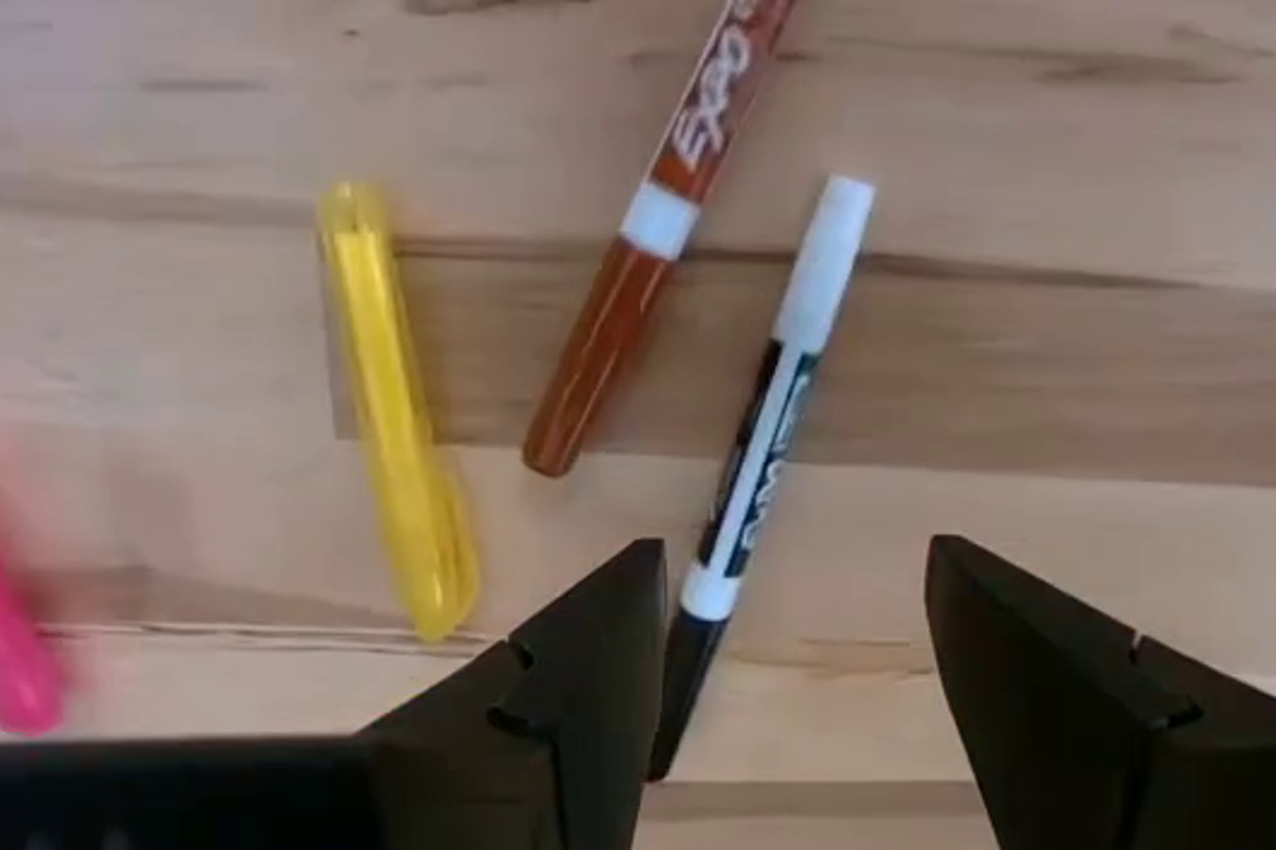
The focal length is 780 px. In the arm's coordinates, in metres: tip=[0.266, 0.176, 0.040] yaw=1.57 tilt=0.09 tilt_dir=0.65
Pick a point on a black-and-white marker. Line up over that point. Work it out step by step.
Black-and-white marker: at (766, 470)
Going straight down, the gripper lands at: (770, 434)
Offset right in the image: about -0.001 m
Offset up in the image: about -0.008 m
Image right, in the arm's axes = (cos(yaw), sin(yaw)) = (cos(1.57), sin(1.57)) = (0.001, 1.000)
Image up, in the arm's axes = (-sin(yaw), cos(yaw)) = (-1.000, 0.001)
Move = offset right * image right + offset up * image up = -0.001 * (0.001, 1.000) + (-0.008) * (-1.000, 0.001) = (0.008, -0.001) m
Goal = tip + move = (0.266, 0.176) + (0.008, -0.001) = (0.274, 0.175) m
Distance to move = sqrt(0.008^2 + (-0.001)^2) = 0.008 m
Lined up already (within 0.02 m)? 0.008 < 0.02, so yes
